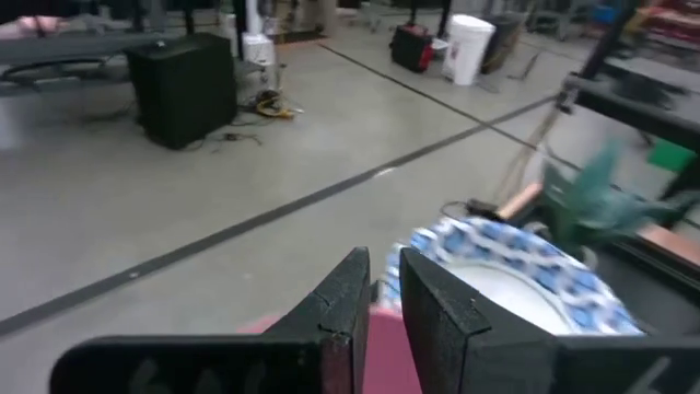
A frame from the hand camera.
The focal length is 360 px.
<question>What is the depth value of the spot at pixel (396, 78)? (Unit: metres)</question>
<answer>3.784 metres</answer>
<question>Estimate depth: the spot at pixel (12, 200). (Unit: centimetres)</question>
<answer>175.5 centimetres</answer>
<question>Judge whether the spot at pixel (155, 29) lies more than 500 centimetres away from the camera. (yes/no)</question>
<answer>no</answer>
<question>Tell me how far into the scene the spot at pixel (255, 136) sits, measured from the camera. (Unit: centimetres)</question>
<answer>251.9 centimetres</answer>
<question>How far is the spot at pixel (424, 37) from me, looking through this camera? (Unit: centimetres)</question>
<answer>382.3 centimetres</answer>
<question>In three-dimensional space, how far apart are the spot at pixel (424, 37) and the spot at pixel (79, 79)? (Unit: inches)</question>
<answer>124.0 inches</answer>
